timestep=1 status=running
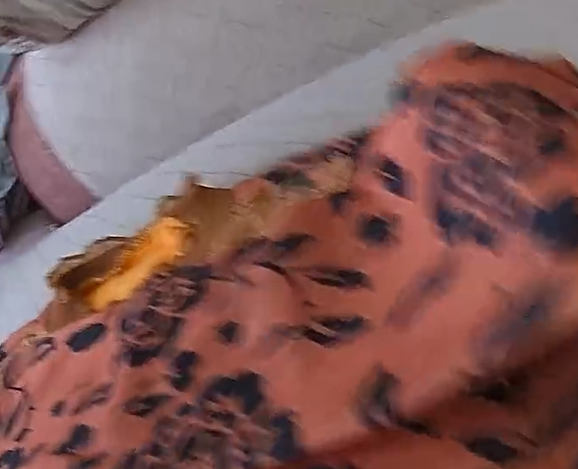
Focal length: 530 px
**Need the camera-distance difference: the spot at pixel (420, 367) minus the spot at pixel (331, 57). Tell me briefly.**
Roughly -34.3 cm.

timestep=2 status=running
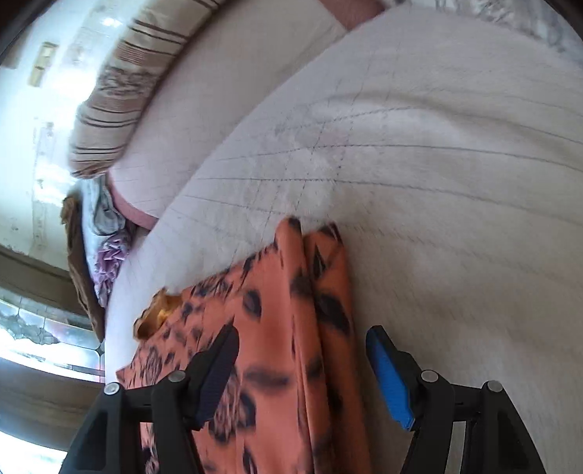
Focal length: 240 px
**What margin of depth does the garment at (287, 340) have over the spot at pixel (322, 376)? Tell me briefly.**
Roughly 3.2 cm.

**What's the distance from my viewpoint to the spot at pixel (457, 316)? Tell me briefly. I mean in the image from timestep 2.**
Roughly 9.9 cm from the viewpoint.

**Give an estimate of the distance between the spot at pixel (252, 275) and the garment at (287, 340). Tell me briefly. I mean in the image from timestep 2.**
Best guess: 6.5 cm.

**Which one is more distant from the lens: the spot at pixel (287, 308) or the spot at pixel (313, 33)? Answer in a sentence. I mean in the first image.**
The spot at pixel (313, 33) is further away.

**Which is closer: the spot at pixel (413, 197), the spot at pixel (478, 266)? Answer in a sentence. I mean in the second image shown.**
I'd say the spot at pixel (478, 266).

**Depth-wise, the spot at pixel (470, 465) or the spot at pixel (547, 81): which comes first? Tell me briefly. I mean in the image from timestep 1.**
Should be the spot at pixel (470, 465).

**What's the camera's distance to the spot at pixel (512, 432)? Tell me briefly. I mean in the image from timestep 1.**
Around 13.5 cm.

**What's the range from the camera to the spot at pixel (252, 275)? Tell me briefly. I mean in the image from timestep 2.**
Depth: 18.1 cm.

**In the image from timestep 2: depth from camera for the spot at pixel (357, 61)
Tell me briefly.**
Depth: 24.6 cm.

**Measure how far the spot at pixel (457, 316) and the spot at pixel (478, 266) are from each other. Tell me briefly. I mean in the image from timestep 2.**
roughly 2.9 cm

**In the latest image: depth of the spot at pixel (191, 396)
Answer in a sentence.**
I'd say 6.3 cm.

